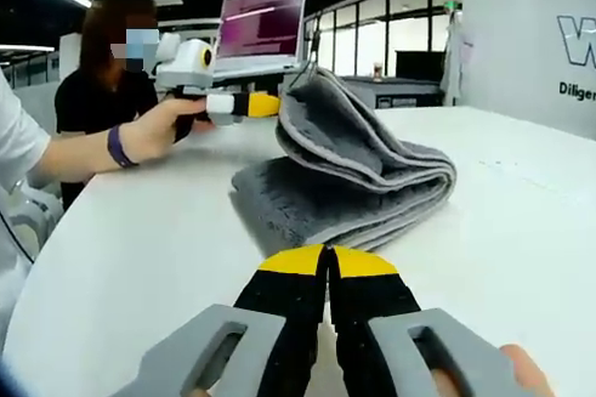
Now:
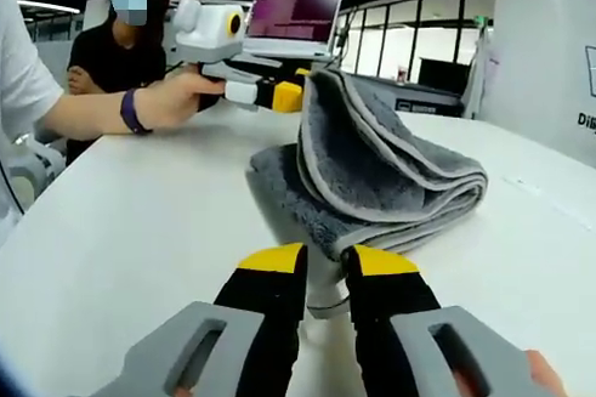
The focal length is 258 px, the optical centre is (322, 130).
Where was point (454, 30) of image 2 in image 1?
[425, 19]
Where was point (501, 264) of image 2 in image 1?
[476, 248]
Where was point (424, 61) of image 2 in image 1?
[399, 53]
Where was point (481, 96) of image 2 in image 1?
[459, 80]
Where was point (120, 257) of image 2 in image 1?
[127, 283]
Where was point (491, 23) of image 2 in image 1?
[460, 7]
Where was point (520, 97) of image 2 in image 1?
[498, 76]
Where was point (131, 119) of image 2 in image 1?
[118, 154]
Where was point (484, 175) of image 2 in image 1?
[450, 163]
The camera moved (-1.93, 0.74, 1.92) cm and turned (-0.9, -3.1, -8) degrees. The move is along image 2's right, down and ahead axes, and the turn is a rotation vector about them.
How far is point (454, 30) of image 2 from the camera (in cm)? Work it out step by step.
Match in image 1: (425, 19)
Lens distortion: too large to triangulate
Estimated depth: about 356.1 cm
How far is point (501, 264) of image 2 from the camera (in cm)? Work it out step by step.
Match in image 1: (476, 248)
Lens distortion: too large to triangulate
Estimated depth: about 14.7 cm
